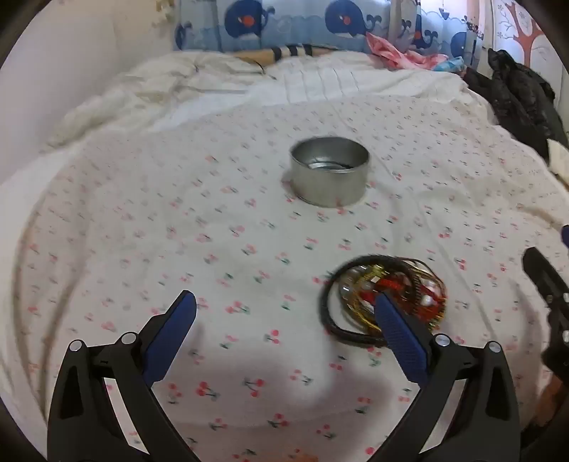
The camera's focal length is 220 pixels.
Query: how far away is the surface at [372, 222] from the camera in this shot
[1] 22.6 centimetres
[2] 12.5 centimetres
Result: [1]
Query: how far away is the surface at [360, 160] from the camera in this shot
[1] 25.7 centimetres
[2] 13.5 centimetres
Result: [1]
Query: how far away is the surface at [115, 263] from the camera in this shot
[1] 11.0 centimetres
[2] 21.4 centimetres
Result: [2]
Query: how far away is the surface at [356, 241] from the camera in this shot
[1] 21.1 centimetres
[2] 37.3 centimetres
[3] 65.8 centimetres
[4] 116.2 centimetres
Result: [1]
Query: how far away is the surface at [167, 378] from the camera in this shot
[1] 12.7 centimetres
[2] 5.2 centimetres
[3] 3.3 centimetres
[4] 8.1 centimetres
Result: [1]
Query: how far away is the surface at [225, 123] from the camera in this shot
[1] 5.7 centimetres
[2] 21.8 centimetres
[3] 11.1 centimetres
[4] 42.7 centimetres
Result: [4]
